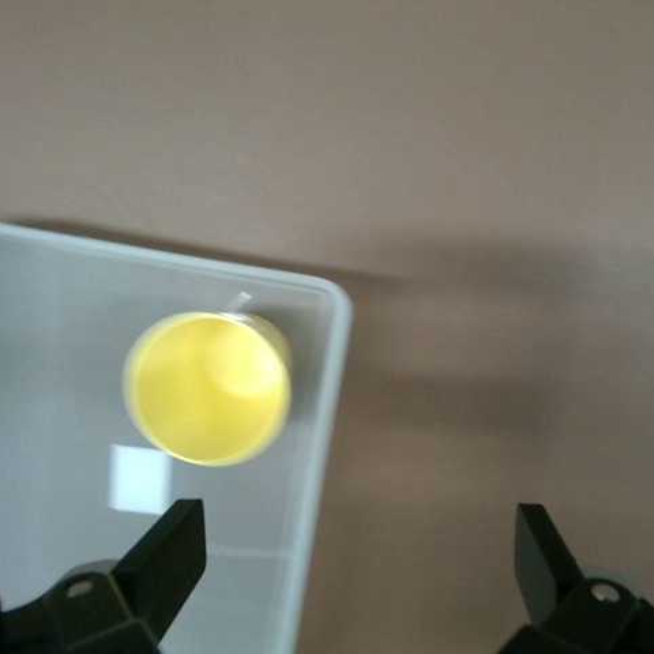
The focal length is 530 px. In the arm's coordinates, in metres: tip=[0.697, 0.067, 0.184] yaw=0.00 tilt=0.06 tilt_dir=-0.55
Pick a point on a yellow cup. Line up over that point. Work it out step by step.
Yellow cup: pixel (207, 380)
Going straight down, the gripper lands at: (366, 394)
Gap right in the picture ≈ -0.097 m
Gap up in the picture ≈ 0.015 m
Picture right, in the arm's axes = (cos(yaw), sin(yaw)) = (cos(0.00), sin(0.00)) = (1.000, 0.000)
Picture up, in the arm's axes = (-sin(yaw), cos(yaw)) = (0.000, 1.000)
Move = gap right × picture right + gap up × picture up = -0.097 × (1.000, 0.000) + 0.015 × (0.000, 1.000) = (-0.097, 0.015) m
Goal = tip + move = (0.697, 0.067) + (-0.097, 0.015) = (0.600, 0.082) m
Length of the move = √((-0.097)² + 0.015²) = 0.098 m
Lined up before moving (within 0.02 m)? 0.098 ≥ 0.02, so no
